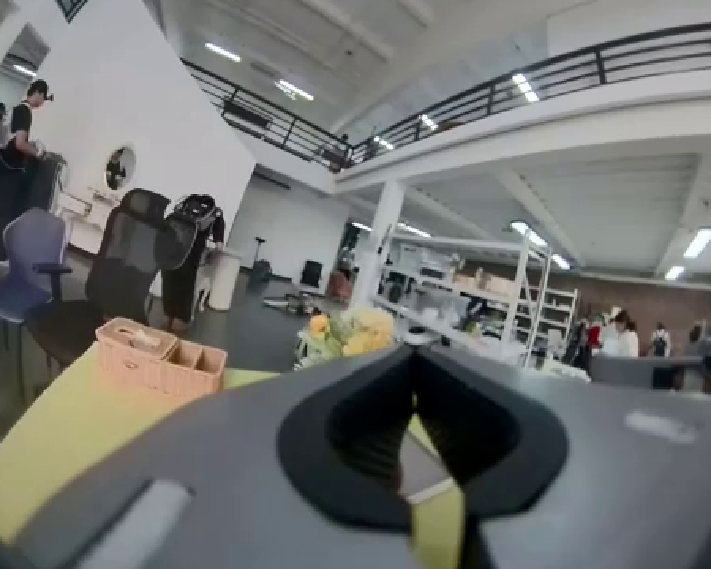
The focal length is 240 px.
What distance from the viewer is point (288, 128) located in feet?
15.198

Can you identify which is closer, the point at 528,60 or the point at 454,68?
the point at 528,60

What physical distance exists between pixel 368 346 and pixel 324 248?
6107mm

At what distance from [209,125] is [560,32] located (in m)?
4.851

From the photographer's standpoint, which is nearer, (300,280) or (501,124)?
(501,124)

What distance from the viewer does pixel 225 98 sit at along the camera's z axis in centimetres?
370.3

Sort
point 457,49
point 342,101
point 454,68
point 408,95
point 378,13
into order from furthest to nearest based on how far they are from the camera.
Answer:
point 342,101
point 408,95
point 454,68
point 378,13
point 457,49

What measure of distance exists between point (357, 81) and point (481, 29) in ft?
13.288

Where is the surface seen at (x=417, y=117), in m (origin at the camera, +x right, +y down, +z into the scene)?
(0.952, -2.768, 3.251)

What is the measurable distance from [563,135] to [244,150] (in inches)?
147.69

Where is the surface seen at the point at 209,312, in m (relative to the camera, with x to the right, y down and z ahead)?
(-1.825, 0.391, 2.934)

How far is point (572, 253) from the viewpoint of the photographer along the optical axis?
12.965 ft

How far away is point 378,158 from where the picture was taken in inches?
133.12

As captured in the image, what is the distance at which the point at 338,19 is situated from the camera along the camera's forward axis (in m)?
3.340

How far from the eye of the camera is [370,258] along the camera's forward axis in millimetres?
3255

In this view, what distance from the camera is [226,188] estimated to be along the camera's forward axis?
2.995 metres

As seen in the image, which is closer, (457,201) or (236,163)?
(236,163)

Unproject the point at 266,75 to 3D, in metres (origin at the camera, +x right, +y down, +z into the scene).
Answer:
(-2.935, -5.775, 5.265)

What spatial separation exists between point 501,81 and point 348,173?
312.6cm

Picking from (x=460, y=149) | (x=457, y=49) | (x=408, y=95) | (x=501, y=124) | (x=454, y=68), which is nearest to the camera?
(x=501, y=124)

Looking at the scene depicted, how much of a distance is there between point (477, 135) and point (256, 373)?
8.298 feet

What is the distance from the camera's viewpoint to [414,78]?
11.849 feet

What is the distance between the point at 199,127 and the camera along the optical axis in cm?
255.1
